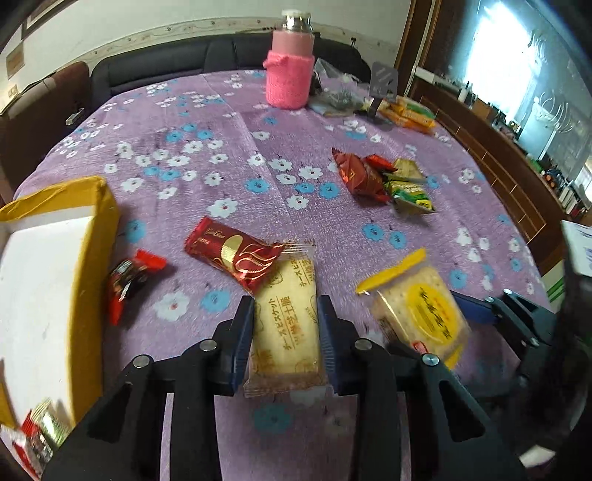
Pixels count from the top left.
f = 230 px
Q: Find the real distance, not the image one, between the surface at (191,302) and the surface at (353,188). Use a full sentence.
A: Going straight from the surface at (191,302) to the surface at (353,188) covers 0.17 m.
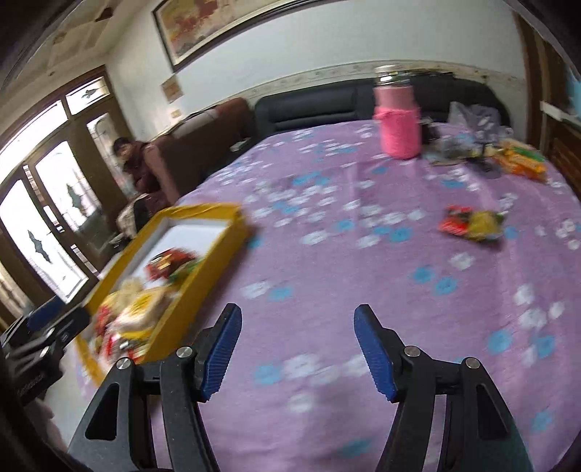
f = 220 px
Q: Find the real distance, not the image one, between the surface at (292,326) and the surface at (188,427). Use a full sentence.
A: Going straight from the surface at (292,326) to the surface at (188,427) covers 0.17 m.
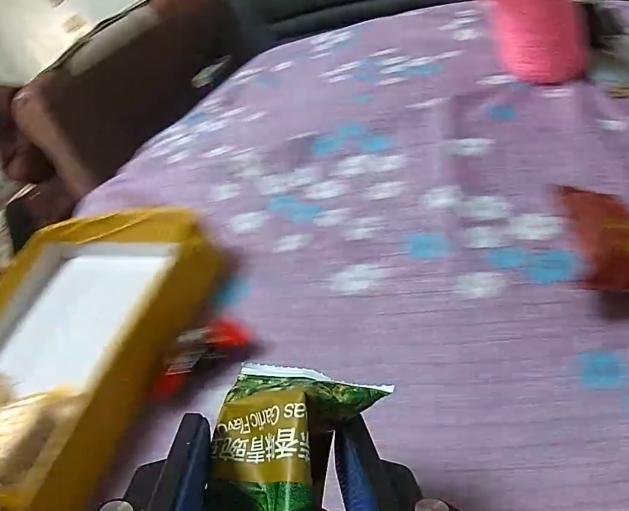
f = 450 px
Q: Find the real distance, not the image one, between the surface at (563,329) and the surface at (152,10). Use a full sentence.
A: Going straight from the surface at (563,329) to the surface at (152,10) covers 1.71 m.
